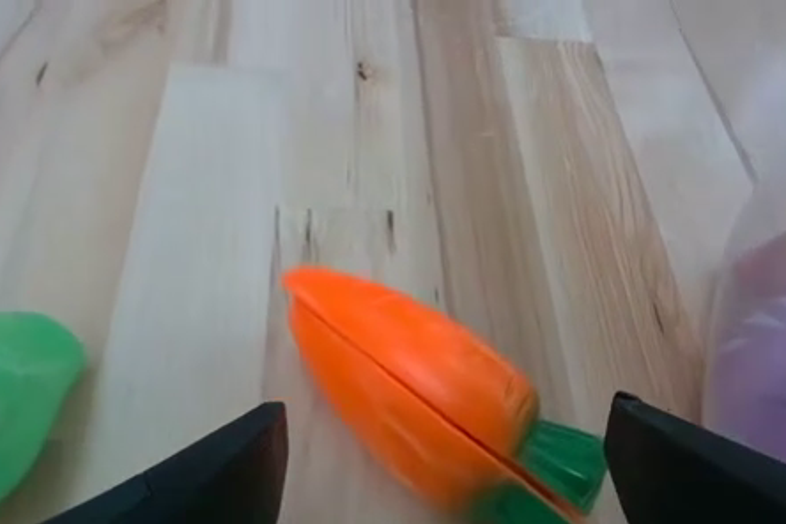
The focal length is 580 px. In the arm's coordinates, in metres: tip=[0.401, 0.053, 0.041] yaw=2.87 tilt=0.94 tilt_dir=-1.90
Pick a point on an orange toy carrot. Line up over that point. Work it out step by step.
Orange toy carrot: at (438, 404)
Where the gripper would land: (434, 449)
Error right in the picture ≈ 0.001 m
Error up in the picture ≈ 0.009 m
Picture right, in the arm's axes = (cos(yaw), sin(yaw)) = (cos(2.87), sin(2.87)) = (-0.963, 0.268)
Picture up, in the arm's axes = (-sin(yaw), cos(yaw)) = (-0.268, -0.963)
Move = error right × picture right + error up × picture up = 0.001 × (-0.963, 0.268) + 0.009 × (-0.268, -0.963) = (-0.003, -0.008) m
New position = tip + move = (0.401, 0.053) + (-0.003, -0.008) = (0.398, 0.045) m
Length of the move = √((-0.003)² + (-0.008)²) = 0.009 m
Already lined up (within 0.02 m)? 0.009 < 0.02, so yes
